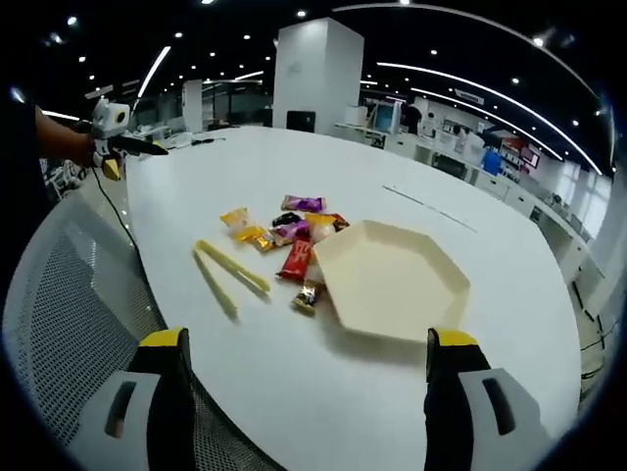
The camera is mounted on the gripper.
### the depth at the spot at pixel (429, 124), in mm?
Approx. 4290 mm

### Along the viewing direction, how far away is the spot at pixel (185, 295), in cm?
Approx. 21.2 cm

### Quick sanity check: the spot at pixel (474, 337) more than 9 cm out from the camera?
Yep

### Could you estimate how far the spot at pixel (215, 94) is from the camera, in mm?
Approx. 4417 mm

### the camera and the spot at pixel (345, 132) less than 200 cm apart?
Nope

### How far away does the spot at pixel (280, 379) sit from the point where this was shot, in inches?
Approx. 6.0 in

